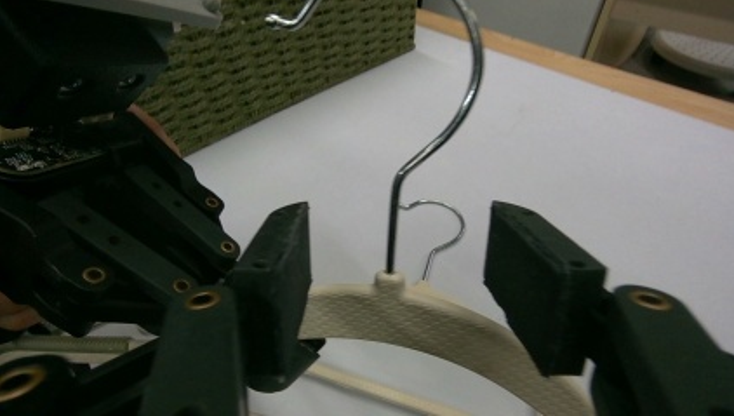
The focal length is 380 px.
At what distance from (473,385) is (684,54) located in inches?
71.37

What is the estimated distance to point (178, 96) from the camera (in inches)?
12.46

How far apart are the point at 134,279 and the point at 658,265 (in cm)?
29.0

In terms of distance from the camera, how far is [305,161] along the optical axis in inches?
13.25

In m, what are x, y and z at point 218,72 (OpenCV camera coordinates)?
(-0.130, -0.119, 0.328)

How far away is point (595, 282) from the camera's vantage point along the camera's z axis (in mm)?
70

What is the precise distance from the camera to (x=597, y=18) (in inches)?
48.88

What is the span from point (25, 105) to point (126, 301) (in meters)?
0.063

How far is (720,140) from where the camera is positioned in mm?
326

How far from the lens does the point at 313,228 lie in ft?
0.924

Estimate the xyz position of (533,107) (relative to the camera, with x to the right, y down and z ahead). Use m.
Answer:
(0.166, -0.101, 0.377)

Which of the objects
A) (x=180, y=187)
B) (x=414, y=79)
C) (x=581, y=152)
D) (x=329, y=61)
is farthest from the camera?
(x=414, y=79)

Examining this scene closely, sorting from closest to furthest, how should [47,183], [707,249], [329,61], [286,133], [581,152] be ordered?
1. [47,183]
2. [707,249]
3. [581,152]
4. [286,133]
5. [329,61]

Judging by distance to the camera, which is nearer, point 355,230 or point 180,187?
point 180,187

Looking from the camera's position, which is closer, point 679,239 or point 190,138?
point 679,239

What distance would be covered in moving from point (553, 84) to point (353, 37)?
22.1cm

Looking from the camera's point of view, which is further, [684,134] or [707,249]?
[684,134]

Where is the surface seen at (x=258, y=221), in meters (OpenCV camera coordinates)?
(-0.083, 0.011, 0.288)

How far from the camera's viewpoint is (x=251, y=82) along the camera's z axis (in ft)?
1.161

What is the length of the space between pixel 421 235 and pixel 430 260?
0.078 ft

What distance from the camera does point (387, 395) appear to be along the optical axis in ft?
0.637

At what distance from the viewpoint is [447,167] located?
0.321 meters

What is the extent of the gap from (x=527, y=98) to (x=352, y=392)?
33.3 centimetres
